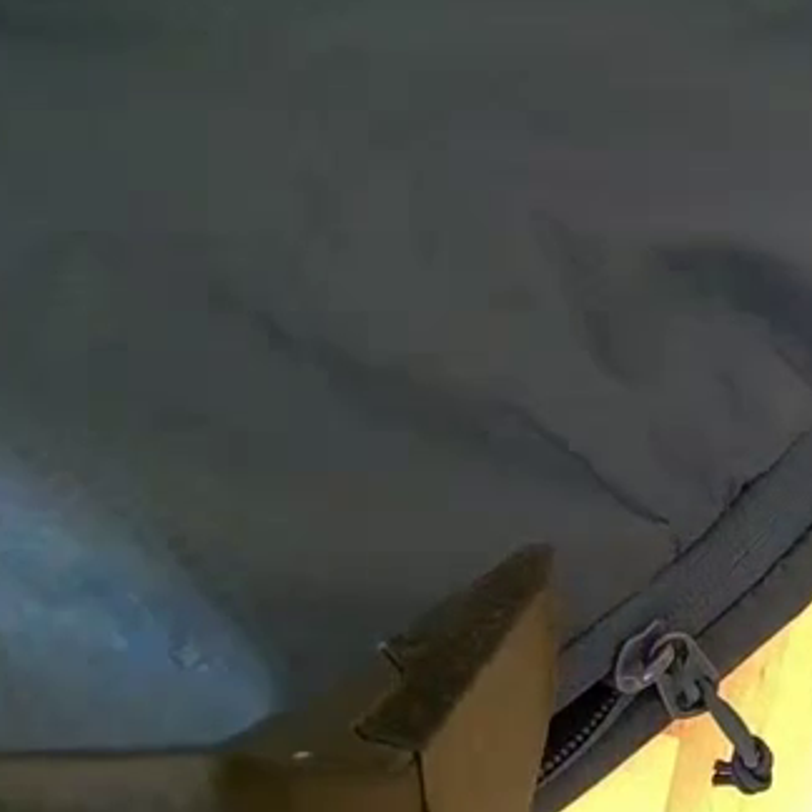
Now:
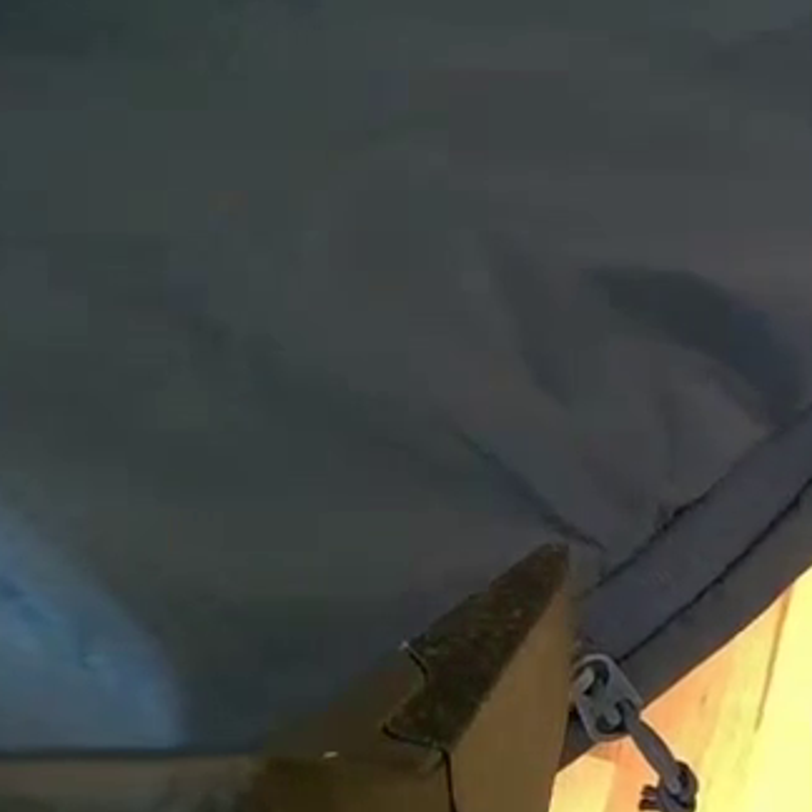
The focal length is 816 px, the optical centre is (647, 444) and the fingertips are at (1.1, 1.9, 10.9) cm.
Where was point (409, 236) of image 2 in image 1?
[462, 219]
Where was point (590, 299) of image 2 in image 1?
[645, 275]
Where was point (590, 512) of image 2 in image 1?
[657, 491]
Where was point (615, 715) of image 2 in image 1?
[694, 692]
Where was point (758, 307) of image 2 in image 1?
out of view
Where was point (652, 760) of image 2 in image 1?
[730, 735]
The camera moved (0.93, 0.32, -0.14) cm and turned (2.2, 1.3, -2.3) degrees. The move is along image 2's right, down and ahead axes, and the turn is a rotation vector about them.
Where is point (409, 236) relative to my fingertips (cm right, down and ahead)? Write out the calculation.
Same point in image 1: (462, 219)
Lens distortion: small
With the camera's turn undone = (462, 219) rotated by (-2.2, -1.3, 2.3) degrees = (453, 244)
Shift in x = 453 - 409 = 44 px
Pixels from centre = 453 - 647 = -194 px
Depth = (focal length × move right - pixels from centre × move ahead) / shift = (816 × 0.93 - (-194) × (-0.14)) / 44 = (758.88 - 27.16) / 44 = 731.72 / 44 = 16.6 cm
Right of the camera = (x - centre x) × depth / focal length = (409 - 647) × 16.6 / 816 = -4.8 cm
Down from the camera = (y - centre y) × depth / focal length = (236 - 444) × 16.6 / 816 = -4.2 cm
Offset = (right, down, depth) - fingertips = (-4.8, -4.2, 16.6) - (1.1, 1.9, 10.9) = (-5.9, -6.1, 5.7) cm
Would the fingertips close on that exact spot? no
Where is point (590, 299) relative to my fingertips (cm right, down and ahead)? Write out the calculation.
Same point in image 1: (645, 275)
Lens distortion: small
With the camera's turn undone = (645, 275) rotated by (-2.2, -1.3, 2.3) degrees = (633, 307)
Shift in x = 633 - 590 = 43 px
Pixels from centre = 633 - 647 = -14 px
Depth = (focal length × move right - pixels from centre × move ahead) / shift = (816 × 0.93 - (-14) × (-0.14)) / 43 = (758.88 - 1.96) / 43 = 756.92 / 43 = 17.6 cm
Right of the camera = (x - centre x) × depth / focal length = (590 - 647) × 17.6 / 816 = -1.2 cm
Down from the camera = (y - centre y) × depth / focal length = (299 - 444) × 17.6 / 816 = -3.1 cm
Offset = (right, down, depth) - fingertips = (-1.2, -3.1, 17.6) - (1.1, 1.9, 10.9) = (-2.3, -5.0, 6.7) cm
Would the fingertips close on that exact spot? no
